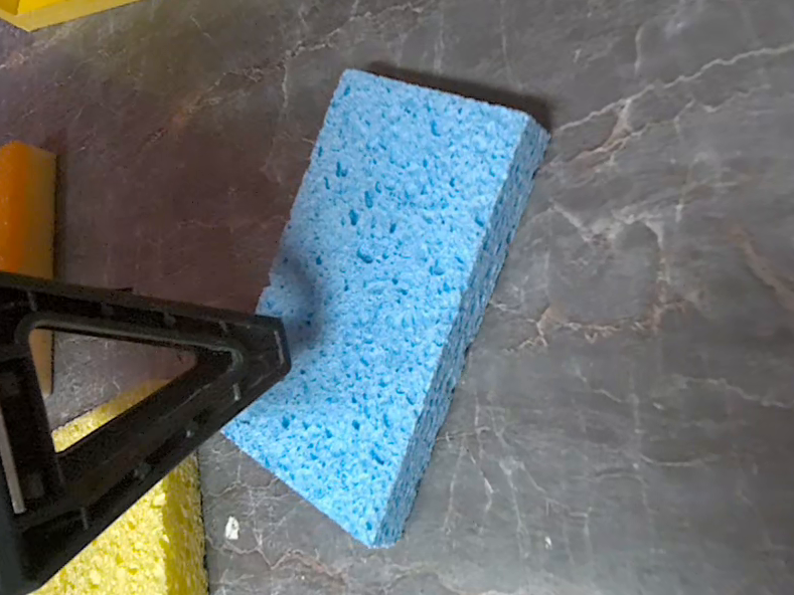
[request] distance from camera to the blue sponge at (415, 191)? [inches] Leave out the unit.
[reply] 7.8
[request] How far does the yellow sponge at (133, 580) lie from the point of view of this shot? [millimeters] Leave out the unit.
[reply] 231
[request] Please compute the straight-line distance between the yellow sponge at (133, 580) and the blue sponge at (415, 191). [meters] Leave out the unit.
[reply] 0.157
